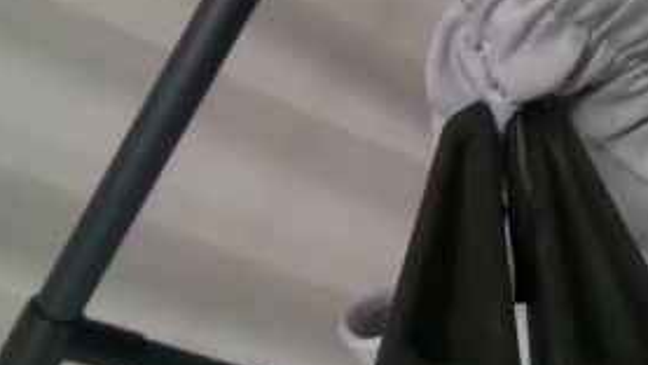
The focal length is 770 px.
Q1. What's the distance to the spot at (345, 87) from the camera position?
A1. 1129 mm.

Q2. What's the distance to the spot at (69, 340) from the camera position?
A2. 436 mm.

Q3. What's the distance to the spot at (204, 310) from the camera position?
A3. 1200 mm.

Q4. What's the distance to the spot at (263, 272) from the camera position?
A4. 1236 mm.

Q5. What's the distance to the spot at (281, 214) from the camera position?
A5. 1206 mm.

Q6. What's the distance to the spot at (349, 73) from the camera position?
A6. 1122 mm.

